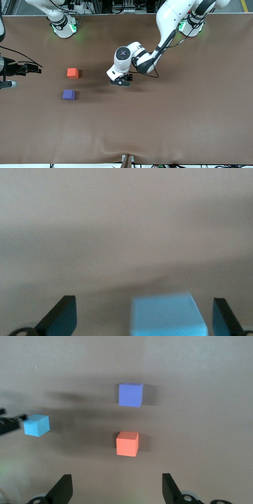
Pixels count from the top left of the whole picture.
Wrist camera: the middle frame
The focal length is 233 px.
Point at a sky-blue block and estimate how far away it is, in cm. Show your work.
Location: (168, 329)
Edges: (130, 329), (207, 329)
Size in the image = 207 - 130 = 77 px
True size: about 5.9 cm
Depth = focal length * true size / size in the image = 233 * 5.9 / 77 = 17.9 cm
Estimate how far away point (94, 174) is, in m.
0.217
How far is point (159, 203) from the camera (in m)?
0.222
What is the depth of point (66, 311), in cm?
13.5
